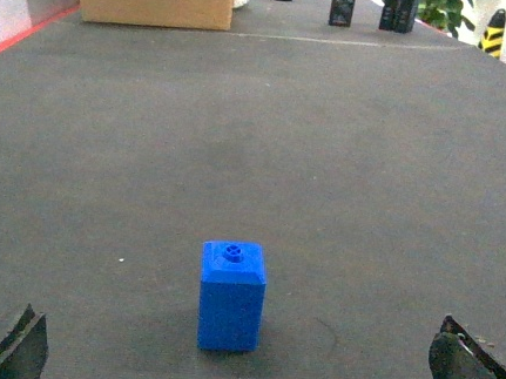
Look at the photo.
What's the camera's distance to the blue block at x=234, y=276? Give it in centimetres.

32.2

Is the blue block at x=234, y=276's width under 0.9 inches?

Nope

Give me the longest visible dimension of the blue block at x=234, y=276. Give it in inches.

3.2

